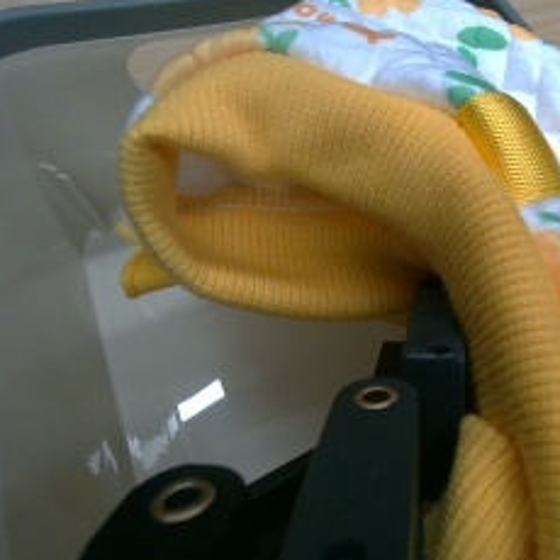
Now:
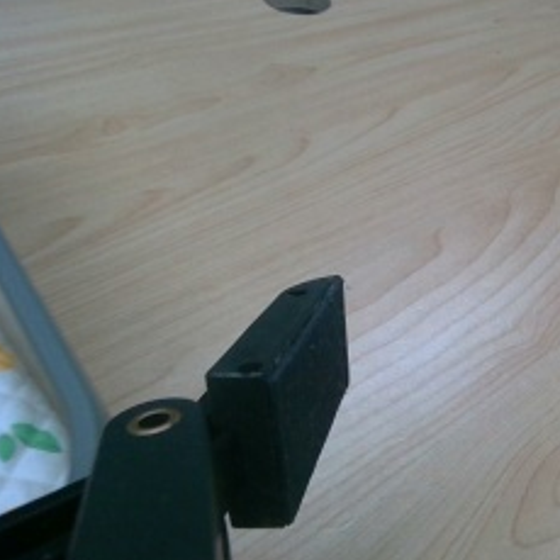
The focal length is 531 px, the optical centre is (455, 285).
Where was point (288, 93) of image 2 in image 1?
out of view
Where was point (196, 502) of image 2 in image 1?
on the gripper
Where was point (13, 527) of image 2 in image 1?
on the gripper
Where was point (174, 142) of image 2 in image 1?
out of view
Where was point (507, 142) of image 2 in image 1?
out of view
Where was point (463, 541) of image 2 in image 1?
out of view
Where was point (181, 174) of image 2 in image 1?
out of view
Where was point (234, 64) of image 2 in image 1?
out of view
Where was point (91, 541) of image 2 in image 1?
on the gripper
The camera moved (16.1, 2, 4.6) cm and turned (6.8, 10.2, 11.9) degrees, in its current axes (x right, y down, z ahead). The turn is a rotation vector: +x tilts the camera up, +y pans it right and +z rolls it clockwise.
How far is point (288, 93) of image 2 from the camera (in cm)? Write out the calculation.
Same point in image 1: out of view, so can't triangulate
Estimated depth ≈ 31.9 cm
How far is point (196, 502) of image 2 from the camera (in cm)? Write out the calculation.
Same point in image 1: it moves with the camera, so can't triangulate
Estimated depth ≈ 5.2 cm
